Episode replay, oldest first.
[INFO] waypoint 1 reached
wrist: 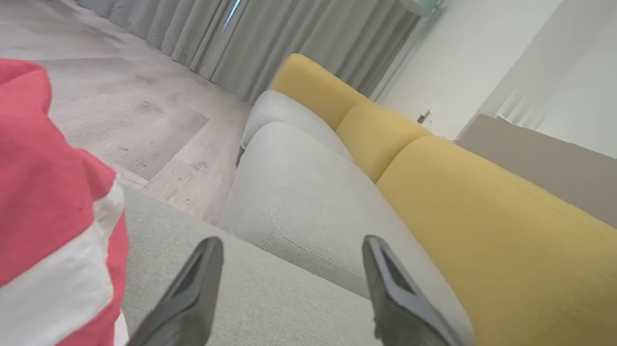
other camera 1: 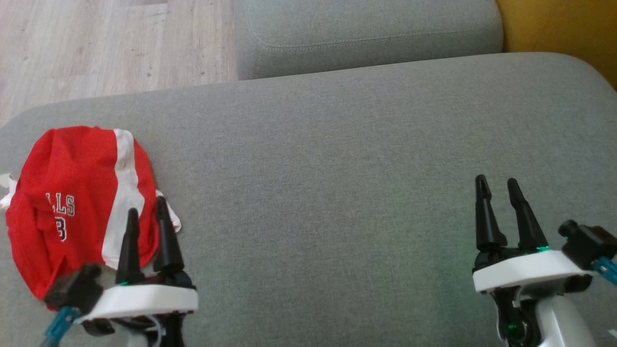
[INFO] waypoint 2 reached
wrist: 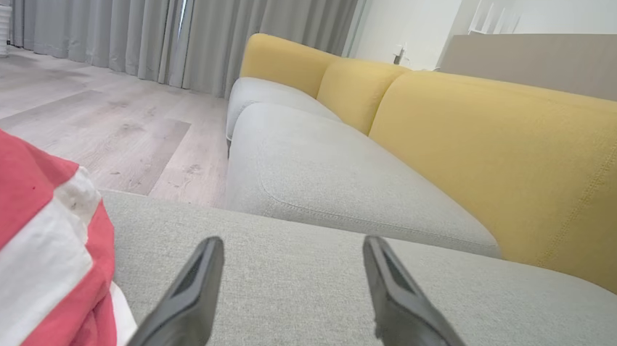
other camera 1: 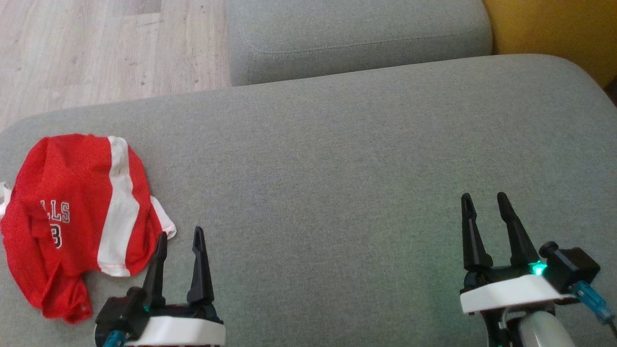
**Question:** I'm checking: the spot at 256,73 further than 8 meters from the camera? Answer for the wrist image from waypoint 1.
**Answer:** No.

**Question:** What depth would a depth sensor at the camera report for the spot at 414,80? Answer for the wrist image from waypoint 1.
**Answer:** Around 2.91 meters.

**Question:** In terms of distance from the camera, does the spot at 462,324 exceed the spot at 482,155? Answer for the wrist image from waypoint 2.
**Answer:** No.

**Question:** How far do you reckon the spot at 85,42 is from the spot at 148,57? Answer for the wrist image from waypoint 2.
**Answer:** Just about 0.55 meters.

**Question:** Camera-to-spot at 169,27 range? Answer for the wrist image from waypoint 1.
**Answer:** Somewhere near 3.34 meters.

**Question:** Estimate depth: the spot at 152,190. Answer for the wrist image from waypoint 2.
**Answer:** Roughly 1.24 meters from the viewpoint.

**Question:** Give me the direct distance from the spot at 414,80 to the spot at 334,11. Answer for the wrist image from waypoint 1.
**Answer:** 1.11 meters

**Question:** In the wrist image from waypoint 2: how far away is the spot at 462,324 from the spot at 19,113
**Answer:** 1.97 meters or so.

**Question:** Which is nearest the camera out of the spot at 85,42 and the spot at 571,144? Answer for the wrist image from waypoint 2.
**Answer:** The spot at 571,144, it seems.

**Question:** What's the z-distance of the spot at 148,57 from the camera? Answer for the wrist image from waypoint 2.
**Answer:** Estimated at 3.32 meters.

